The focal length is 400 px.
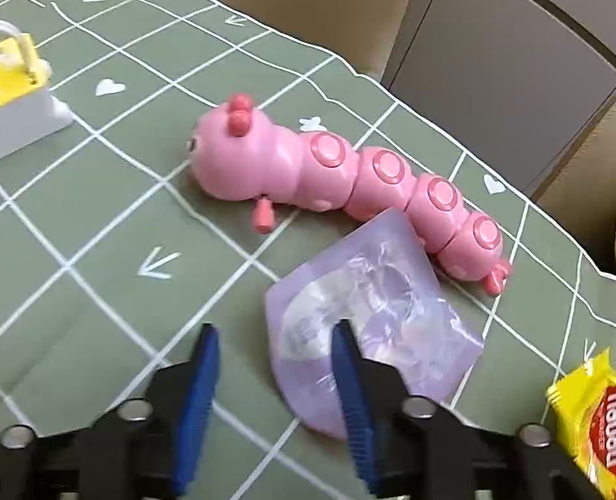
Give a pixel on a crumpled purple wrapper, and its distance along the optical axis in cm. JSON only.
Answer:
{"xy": [380, 319], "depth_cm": 12.8}

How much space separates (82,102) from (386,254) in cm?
15.5

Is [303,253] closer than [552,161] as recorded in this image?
Yes

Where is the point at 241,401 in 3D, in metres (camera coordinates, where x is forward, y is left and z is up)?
(0.121, 0.021, -0.049)

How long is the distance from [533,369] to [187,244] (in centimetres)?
15.8

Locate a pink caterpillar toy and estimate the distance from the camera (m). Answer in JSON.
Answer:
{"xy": [342, 176], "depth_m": 0.144}

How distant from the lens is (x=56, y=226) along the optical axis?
12.9cm

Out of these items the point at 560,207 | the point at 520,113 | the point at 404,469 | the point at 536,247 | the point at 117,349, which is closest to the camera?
the point at 404,469

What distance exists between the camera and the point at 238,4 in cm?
65.6

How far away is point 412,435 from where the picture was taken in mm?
75

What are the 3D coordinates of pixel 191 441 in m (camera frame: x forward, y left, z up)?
(0.076, 0.024, -0.041)

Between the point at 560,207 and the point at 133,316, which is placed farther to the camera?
the point at 560,207

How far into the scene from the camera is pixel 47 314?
0.11 meters

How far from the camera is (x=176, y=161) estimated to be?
0.515 feet

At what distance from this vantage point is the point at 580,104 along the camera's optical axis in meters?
0.64

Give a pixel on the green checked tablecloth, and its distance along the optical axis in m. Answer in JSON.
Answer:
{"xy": [17, 280], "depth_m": 0.116}

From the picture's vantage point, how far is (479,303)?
16.3cm

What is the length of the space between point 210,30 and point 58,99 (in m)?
0.10

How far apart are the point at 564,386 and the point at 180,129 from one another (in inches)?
7.86

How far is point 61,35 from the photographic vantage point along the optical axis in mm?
180
